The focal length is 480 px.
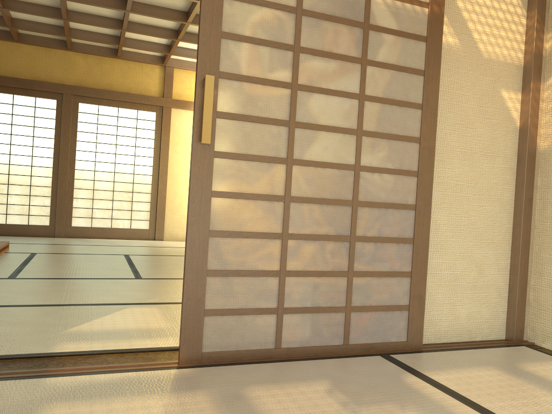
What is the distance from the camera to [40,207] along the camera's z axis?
735 centimetres

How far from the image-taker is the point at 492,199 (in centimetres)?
290

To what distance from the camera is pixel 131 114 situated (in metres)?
7.78

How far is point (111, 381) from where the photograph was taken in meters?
1.89

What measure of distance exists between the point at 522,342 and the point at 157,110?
21.5ft

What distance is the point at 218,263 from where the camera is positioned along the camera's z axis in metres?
2.19

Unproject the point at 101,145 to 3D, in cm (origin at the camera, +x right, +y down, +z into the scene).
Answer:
(-279, -99, 764)

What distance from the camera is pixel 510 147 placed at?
2932 millimetres

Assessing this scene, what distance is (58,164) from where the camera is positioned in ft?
24.3

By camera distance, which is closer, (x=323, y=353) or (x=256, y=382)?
(x=256, y=382)

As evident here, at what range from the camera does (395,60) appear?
2.50m

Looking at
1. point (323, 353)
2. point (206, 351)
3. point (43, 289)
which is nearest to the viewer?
point (206, 351)

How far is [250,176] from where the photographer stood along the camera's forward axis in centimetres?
223

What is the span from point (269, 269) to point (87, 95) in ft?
20.6

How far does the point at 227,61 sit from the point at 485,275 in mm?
1970

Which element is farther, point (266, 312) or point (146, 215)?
point (146, 215)

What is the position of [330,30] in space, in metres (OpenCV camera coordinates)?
(0.27, -0.87, 2.36)

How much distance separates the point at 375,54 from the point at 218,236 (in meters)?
1.23

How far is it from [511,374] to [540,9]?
2.14 metres

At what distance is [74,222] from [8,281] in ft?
12.9

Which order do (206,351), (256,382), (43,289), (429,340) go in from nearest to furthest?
(256,382) → (206,351) → (429,340) → (43,289)

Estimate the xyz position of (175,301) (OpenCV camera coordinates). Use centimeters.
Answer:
(-72, 67, 341)

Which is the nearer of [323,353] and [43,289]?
[323,353]
